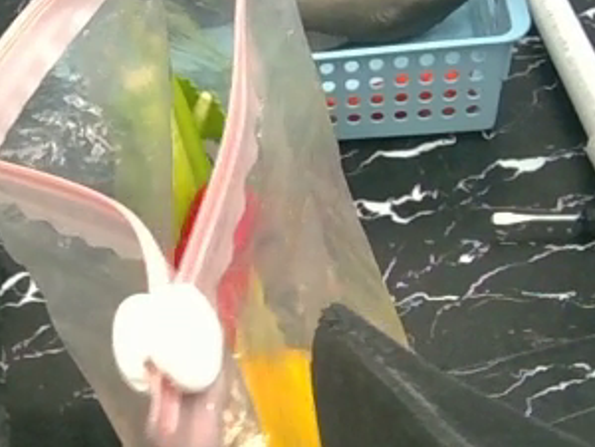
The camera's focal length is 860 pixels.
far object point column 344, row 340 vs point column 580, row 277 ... point column 580, row 277
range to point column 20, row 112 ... 19.8 cm
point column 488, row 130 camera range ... 59.3 cm
